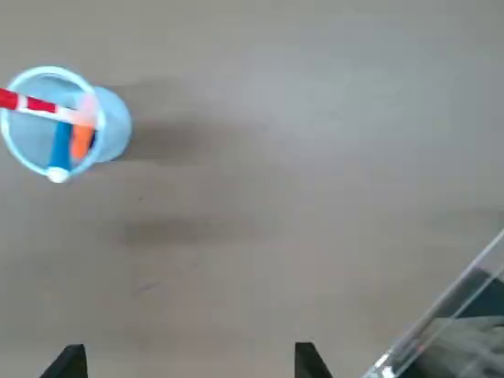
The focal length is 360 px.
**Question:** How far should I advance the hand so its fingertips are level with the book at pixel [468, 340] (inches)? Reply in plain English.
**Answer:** Looking down the gripper's axis, the fingertips are behind the book at pixel [468, 340] by 8.2 in.

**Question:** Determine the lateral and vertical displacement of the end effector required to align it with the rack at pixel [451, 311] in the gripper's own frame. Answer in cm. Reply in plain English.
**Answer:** In the gripper's frame, pointing the fingers straight at the rack at pixel [451, 311] calls for a shift of 28.0 cm right and 7.7 cm down.

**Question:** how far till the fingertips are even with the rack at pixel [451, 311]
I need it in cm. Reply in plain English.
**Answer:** Ignoring sideways offset, the rack at pixel [451, 311] is ahead of the fingertips along the approach axis by 24.0 cm.

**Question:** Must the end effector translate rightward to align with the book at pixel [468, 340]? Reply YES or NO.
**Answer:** YES.

